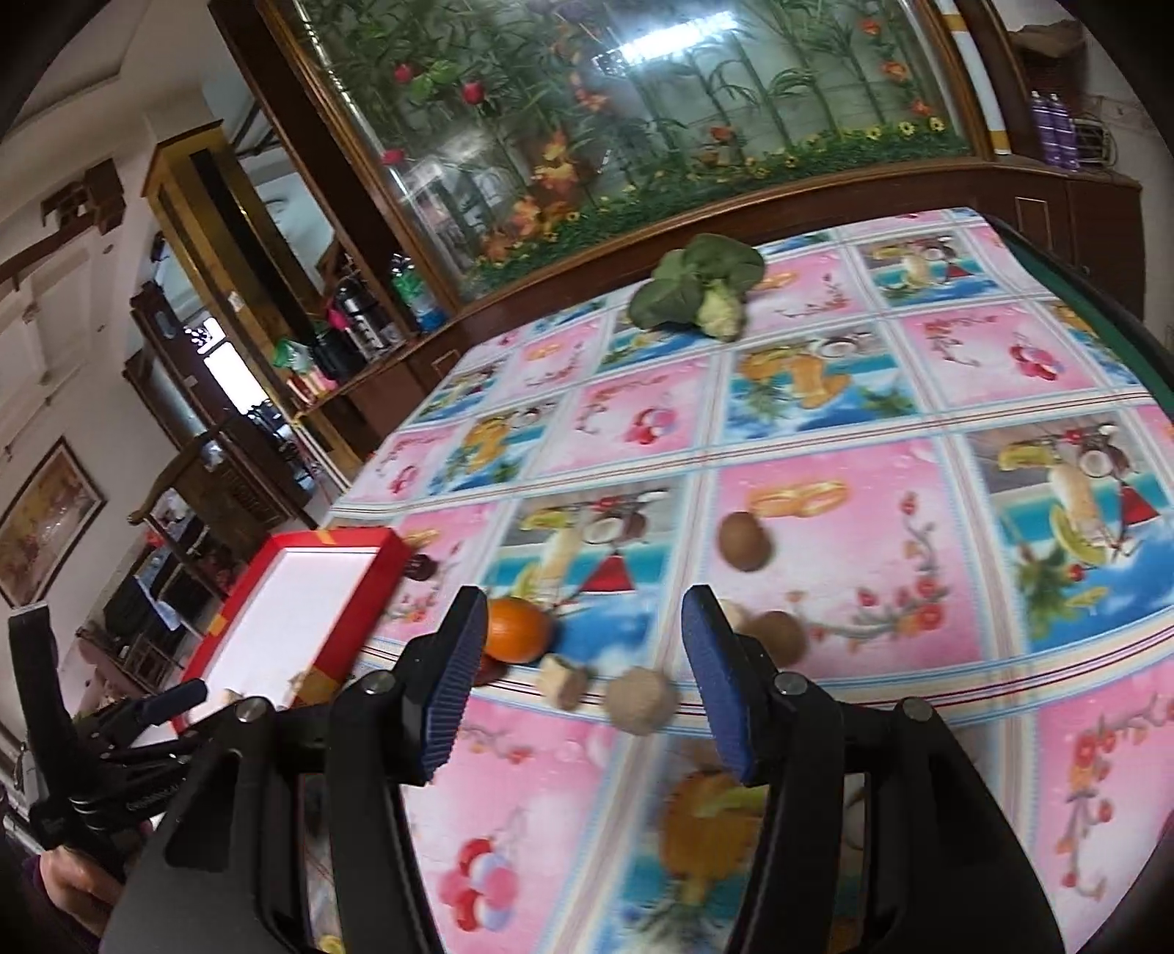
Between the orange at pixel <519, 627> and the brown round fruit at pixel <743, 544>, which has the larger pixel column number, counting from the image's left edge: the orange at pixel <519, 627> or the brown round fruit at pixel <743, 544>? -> The brown round fruit
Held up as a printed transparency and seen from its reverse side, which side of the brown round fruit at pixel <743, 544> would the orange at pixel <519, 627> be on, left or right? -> Right
